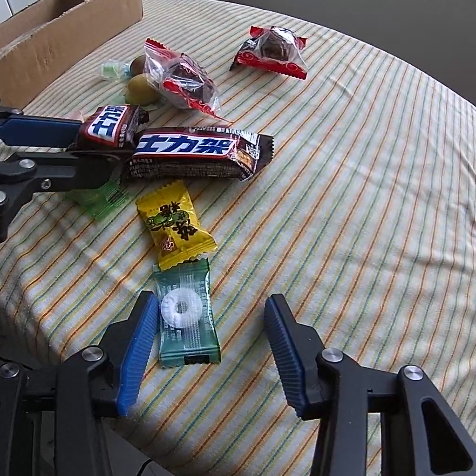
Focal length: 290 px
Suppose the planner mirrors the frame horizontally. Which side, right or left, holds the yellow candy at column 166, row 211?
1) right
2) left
1) right
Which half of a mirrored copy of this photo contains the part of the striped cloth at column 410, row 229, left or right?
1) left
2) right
1) left
